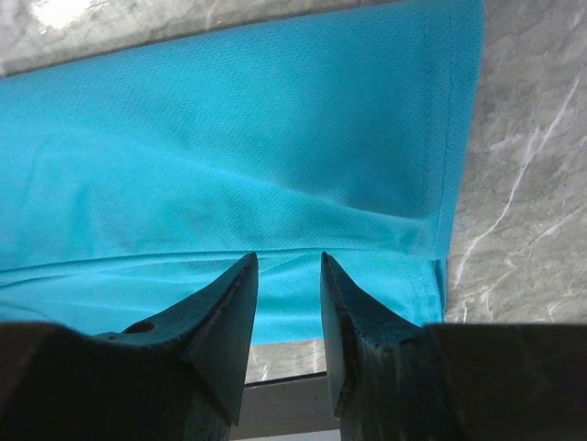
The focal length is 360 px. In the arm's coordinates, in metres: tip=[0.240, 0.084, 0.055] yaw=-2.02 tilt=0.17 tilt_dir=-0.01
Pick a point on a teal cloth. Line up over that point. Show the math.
Teal cloth: at (290, 140)
Going straight down, the gripper lands at: (295, 209)
Error right in the picture ≈ -0.003 m
Error up in the picture ≈ 0.035 m
Picture right, in the arm's axes = (cos(yaw), sin(yaw)) = (cos(-2.02), sin(-2.02)) = (-0.434, -0.901)
Picture up, in the arm's axes = (-sin(yaw), cos(yaw)) = (0.901, -0.434)
Move = error right × picture right + error up × picture up = -0.003 × (-0.434, -0.901) + 0.035 × (0.901, -0.434) = (0.033, -0.012) m
Target = tip + move = (0.240, 0.084) + (0.033, -0.012) = (0.273, 0.072) m
Distance to move = √(0.033² + (-0.012)²) = 0.035 m
Lined up before moving (within 0.02 m)? 0.035 ≥ 0.02, so no
